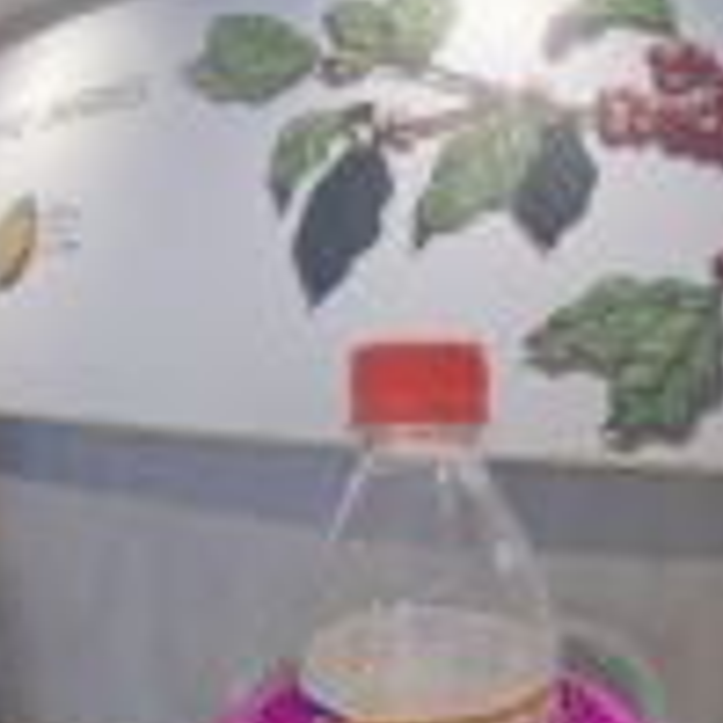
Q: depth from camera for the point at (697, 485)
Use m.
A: It's about 1.036 m away.
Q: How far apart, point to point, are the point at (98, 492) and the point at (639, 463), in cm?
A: approx 119.6 cm
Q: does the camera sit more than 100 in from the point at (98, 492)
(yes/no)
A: no
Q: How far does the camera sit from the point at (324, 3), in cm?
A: Maybe 136.7 cm.
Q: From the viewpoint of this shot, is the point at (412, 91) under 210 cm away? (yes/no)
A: yes
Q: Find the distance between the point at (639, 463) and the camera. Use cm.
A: Its depth is about 106.2 cm.
